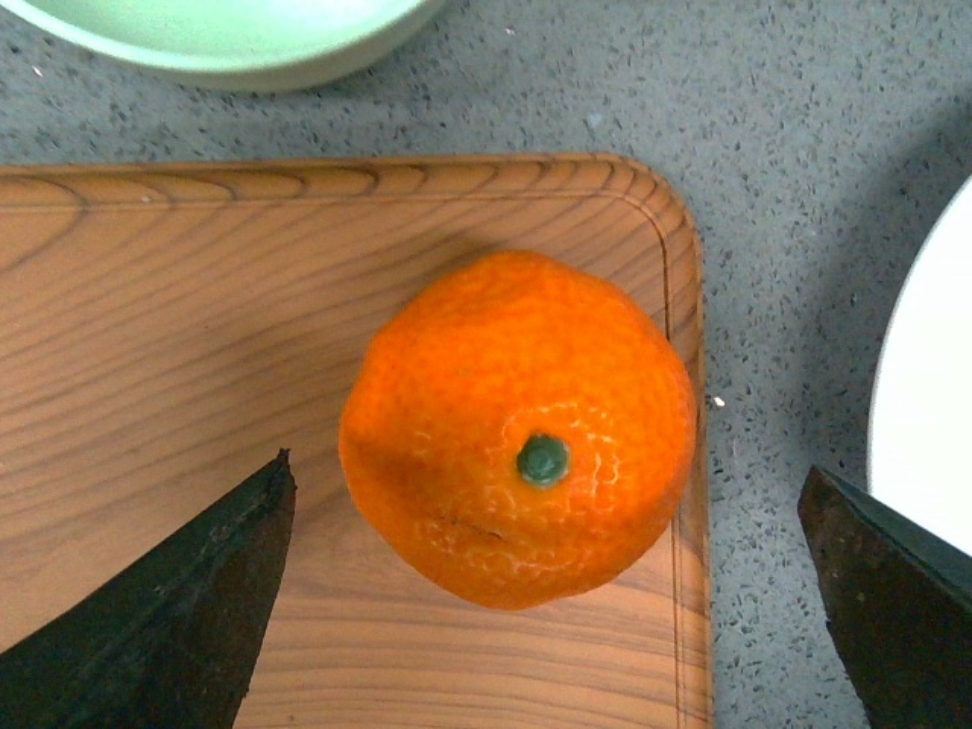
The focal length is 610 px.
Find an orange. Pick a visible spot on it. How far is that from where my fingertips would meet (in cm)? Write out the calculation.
Where the fingertips would meet: at (546, 483), depth ≈ 10.2 cm
Orange: at (518, 432), depth ≈ 10.0 cm
Ahead = object depth - fingertip depth = 10.0 - 10.2 = -0.2 cm
Right of the fingertips ≈ -0.5 cm
Down from the fingertips ≈ -0.9 cm
Straight-line distance = √(ahead² + right² + down²) = √((-0.2)² + (-0.5)² + (-0.9)²) = 1.0 cm
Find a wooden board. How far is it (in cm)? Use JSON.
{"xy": [193, 307], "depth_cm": 16.2}
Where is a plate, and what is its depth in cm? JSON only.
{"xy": [919, 474], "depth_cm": 16.5}
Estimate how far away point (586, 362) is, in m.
0.103
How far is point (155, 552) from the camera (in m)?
0.075
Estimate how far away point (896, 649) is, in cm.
7.9
